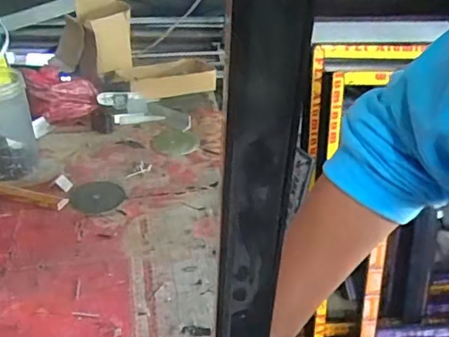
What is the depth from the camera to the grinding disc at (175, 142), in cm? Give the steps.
Edges: (152, 140), (199, 145)
Physical size parallel to the image plane ≈ 8.9 cm
Size in the image = sqrt((199 - 152)^2 + (145 - 140)^2) = 47 px
Focal length ≈ 510 px
Depth = focal length * physical size / size in the image = 510 * 8.9 / 47 = 96.6 cm
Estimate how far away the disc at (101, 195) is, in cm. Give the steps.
Edges: (69, 202), (126, 194)
Physical size parallel to the image plane ≈ 9.3 cm
Size in the image = sqrt((126 - 69)^2 + (202 - 194)^2) = 58 px
Depth = focal length * physical size / size in the image = 510 * 9.3 / 58 = 81.8 cm
